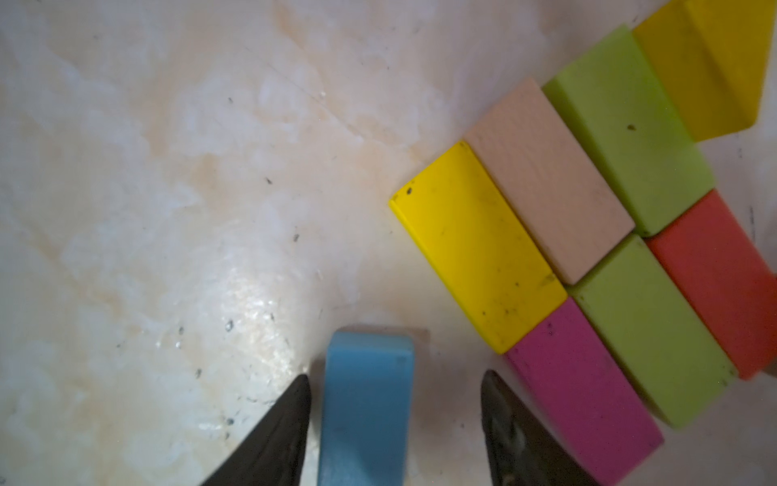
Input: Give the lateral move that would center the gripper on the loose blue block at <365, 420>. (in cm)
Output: 0.8 cm to the left
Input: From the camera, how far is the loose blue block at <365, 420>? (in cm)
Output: approximately 8.5 cm
